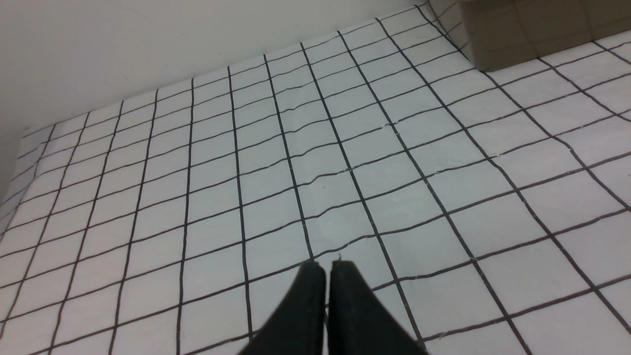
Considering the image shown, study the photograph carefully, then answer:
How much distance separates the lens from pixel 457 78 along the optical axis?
40.1 cm

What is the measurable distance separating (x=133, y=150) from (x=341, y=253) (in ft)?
0.920

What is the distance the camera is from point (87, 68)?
530mm

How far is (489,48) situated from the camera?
15.29 inches

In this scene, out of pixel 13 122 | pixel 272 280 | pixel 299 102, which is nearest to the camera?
pixel 272 280

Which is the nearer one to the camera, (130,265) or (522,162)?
(522,162)

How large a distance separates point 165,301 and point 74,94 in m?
0.366

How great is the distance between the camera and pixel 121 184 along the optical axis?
423mm

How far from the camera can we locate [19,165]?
0.502 m

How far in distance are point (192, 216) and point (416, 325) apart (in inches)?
7.94

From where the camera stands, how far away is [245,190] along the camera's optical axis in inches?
14.49

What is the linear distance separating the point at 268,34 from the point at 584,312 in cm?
44.6

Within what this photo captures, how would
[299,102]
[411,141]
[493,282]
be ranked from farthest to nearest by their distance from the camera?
[299,102] → [411,141] → [493,282]

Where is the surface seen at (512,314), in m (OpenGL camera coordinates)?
(0.102, -0.069, -0.234)

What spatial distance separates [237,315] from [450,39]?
0.342 m

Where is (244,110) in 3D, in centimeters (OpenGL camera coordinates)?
(-7.6, 7.6, -46.4)

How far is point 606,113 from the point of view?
320 millimetres

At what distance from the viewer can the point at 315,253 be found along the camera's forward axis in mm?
298

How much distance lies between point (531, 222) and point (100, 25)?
0.482m

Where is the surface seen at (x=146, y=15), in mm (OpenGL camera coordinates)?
(-193, 189, -503)

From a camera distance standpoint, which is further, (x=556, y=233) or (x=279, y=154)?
(x=279, y=154)

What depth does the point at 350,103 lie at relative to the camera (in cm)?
42.0
